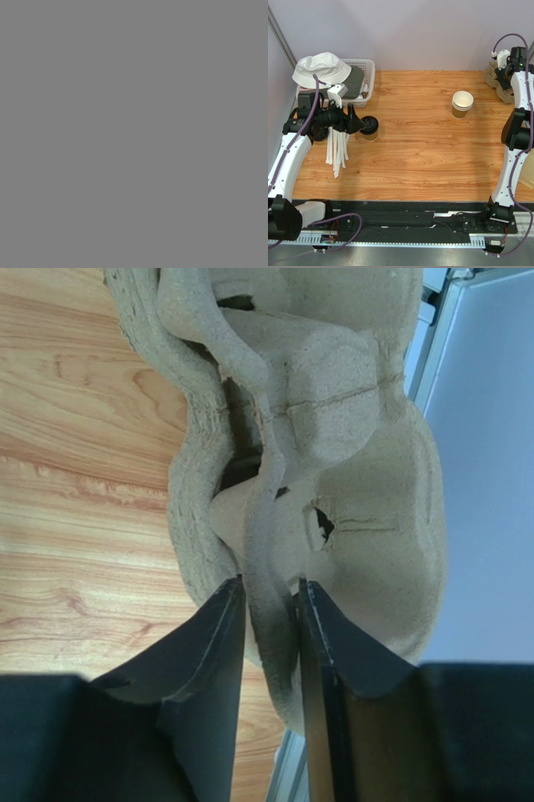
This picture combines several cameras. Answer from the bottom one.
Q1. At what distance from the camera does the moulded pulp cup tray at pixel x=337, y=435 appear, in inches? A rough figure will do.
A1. It's roughly 6 inches from the lens.

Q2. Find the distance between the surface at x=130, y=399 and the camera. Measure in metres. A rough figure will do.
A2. 0.22 metres or so.

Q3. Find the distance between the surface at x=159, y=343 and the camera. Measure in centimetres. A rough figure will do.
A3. Around 15 centimetres.

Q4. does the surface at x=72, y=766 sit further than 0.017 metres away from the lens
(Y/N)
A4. Y

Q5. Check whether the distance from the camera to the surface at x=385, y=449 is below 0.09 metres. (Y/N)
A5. N

